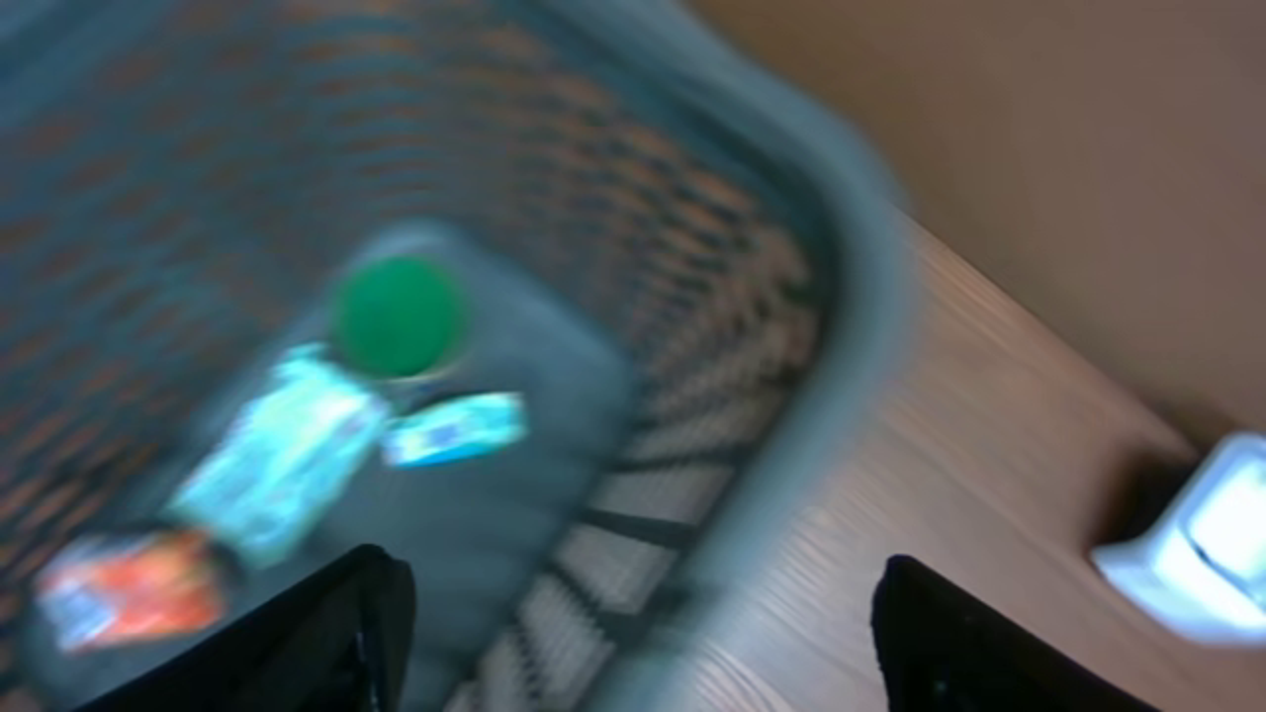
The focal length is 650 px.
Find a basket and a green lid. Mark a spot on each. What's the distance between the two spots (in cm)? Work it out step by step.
Basket: pixel (546, 141), depth ≈ 31.0 cm
Green lid: pixel (398, 309), depth ≈ 35.5 cm
Difference across the image ≈ 11.8 cm
Depth difference = 35.5 − 31.0 = 4.5 cm
Distance = √(difference across the image² + depth difference²) = √(11.8² + 4.5²) = 12.6 cm
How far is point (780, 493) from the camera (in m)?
0.197
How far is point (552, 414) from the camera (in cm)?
43.6
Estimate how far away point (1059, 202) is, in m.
0.476
